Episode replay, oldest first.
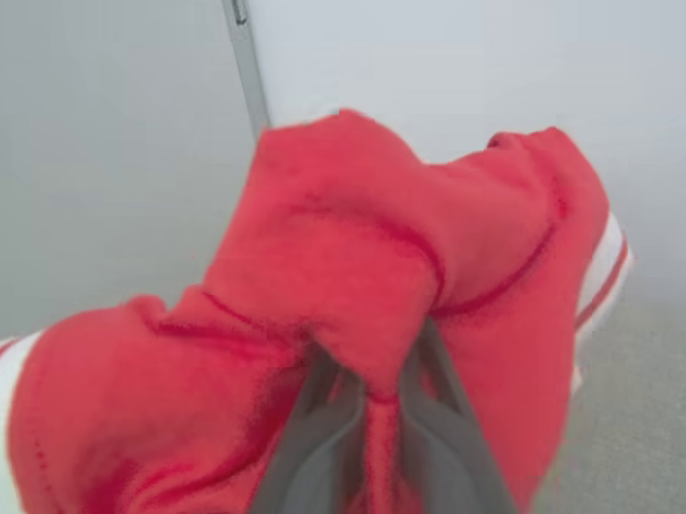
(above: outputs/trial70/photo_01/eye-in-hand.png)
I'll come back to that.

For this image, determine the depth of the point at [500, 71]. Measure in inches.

20 inches.

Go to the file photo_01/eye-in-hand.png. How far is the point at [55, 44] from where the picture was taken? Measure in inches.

18 inches.

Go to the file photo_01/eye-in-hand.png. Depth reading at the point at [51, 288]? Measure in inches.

20 inches.

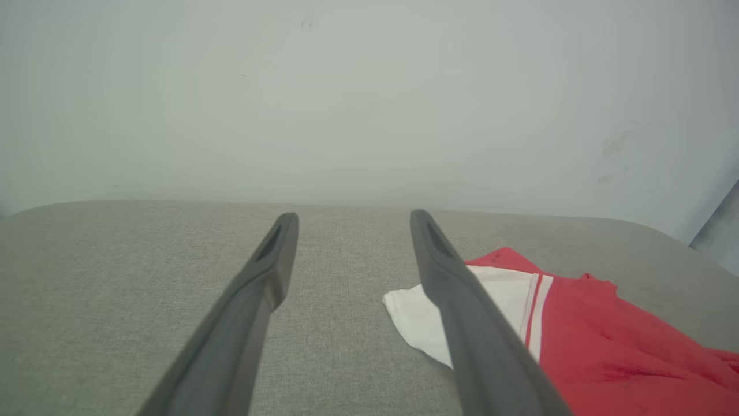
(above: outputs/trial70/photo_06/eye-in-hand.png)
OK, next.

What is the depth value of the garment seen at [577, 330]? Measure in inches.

9 inches.

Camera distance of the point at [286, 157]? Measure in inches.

22 inches.

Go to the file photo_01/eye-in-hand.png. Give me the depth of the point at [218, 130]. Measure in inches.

24 inches.

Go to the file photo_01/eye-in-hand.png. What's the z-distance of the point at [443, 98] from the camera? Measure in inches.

21 inches.

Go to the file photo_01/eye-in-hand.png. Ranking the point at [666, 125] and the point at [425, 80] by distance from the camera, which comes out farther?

The point at [425, 80].

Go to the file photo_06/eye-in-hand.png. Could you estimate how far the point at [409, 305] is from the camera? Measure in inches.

10 inches.

